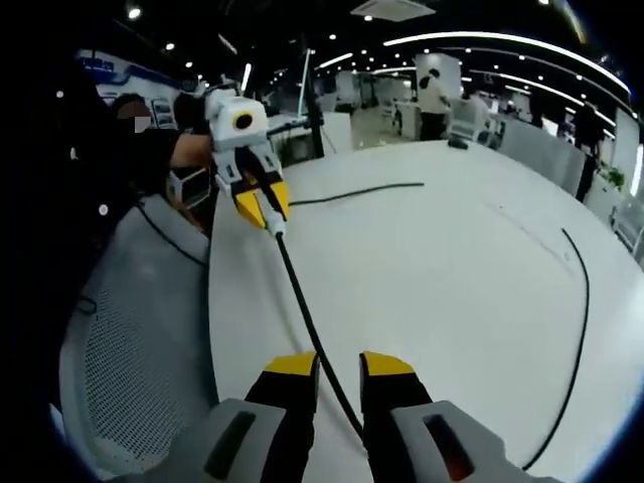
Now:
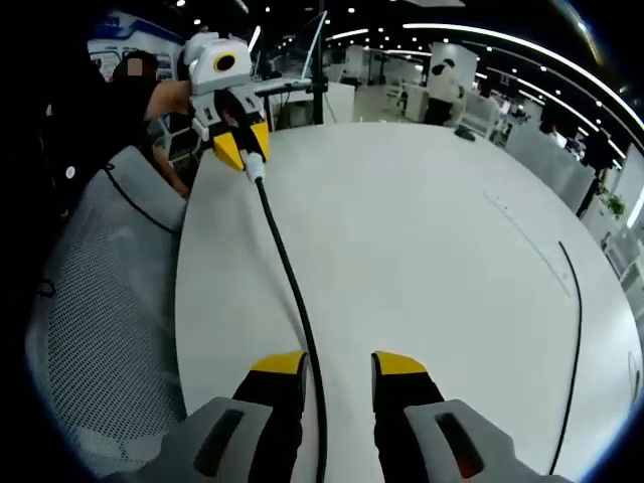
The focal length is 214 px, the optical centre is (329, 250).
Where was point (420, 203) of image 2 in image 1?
[420, 217]
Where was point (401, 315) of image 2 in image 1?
[412, 314]
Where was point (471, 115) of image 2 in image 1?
[459, 121]
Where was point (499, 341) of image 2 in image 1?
[507, 326]
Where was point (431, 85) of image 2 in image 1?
[421, 99]
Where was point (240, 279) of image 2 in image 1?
[269, 299]
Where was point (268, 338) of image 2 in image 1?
[298, 345]
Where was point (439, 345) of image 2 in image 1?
[449, 335]
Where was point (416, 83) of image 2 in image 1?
[407, 99]
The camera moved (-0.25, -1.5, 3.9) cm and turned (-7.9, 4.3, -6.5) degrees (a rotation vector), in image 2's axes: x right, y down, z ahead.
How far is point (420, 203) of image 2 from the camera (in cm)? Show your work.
Match in image 1: (420, 217)
Lens distortion: too large to triangulate
Depth ≈ 32.4 cm
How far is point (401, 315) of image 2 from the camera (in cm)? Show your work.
Match in image 1: (412, 314)
Lens distortion: too large to triangulate
Depth ≈ 19.9 cm
